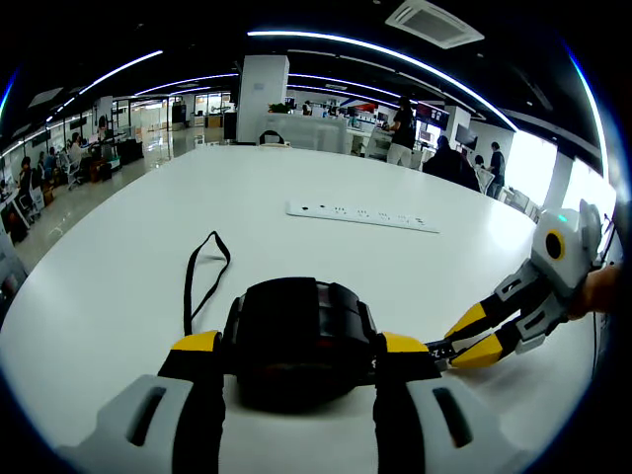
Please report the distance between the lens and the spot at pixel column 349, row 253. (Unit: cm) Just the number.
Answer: 26.0
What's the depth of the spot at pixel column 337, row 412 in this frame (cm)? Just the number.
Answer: 10.5
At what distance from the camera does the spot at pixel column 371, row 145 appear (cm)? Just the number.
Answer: 276.6
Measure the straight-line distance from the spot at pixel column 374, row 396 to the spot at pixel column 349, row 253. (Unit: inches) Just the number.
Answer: 6.9
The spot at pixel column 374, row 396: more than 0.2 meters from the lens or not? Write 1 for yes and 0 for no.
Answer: 0
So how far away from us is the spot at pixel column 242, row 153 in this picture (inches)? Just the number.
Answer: 26.5
